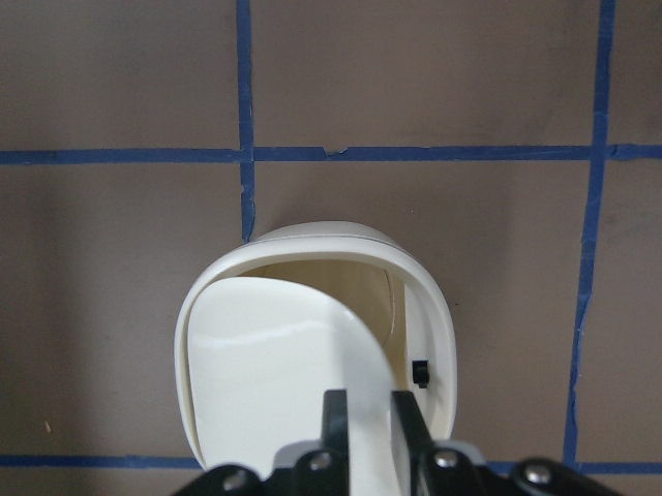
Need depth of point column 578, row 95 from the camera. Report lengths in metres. Roughly 0.329 metres from the viewpoint.
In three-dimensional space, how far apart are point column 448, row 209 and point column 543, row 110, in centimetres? About 9.4 centimetres apart.
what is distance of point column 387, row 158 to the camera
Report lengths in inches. Looks like 13.3 inches.
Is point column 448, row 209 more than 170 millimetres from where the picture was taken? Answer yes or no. yes
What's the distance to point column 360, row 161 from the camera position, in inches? Depth: 13.4 inches.
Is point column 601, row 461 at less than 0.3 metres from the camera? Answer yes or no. no
